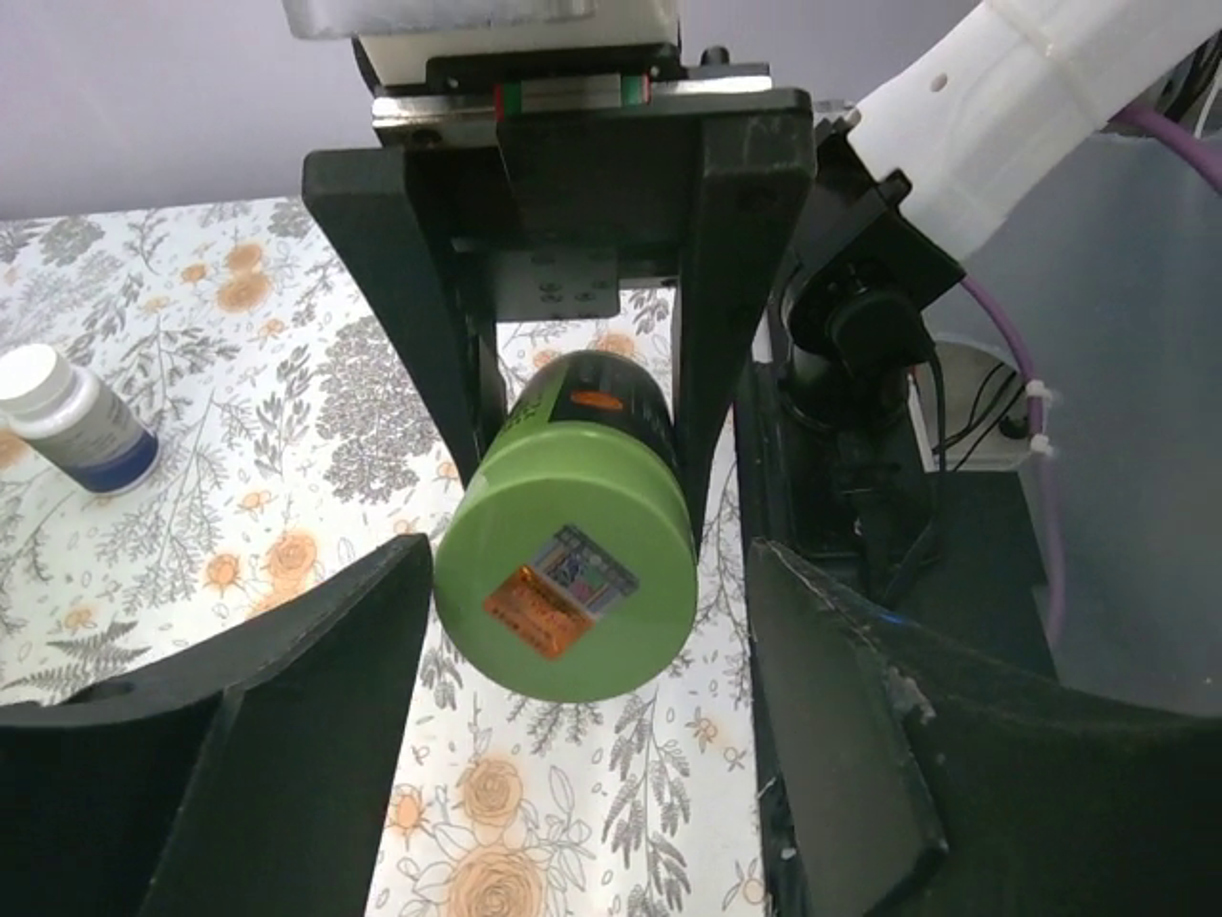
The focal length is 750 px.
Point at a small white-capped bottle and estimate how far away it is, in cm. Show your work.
Position in the image: (62, 409)
Opposite edges: (43, 454), (100, 382)
Size in pixels = sqrt((100 - 43)^2 + (454 - 382)^2) = 92 px
Real size: about 4.9 cm
Distance = focal length * real size / size in pixels = 750 * 4.9 / 92 = 39.9 cm
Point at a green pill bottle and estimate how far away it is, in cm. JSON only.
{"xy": [566, 553], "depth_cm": 13.4}
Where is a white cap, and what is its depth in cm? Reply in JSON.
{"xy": [35, 377], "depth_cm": 38.5}
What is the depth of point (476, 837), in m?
0.315
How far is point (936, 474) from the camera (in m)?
0.383
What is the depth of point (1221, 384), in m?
0.396
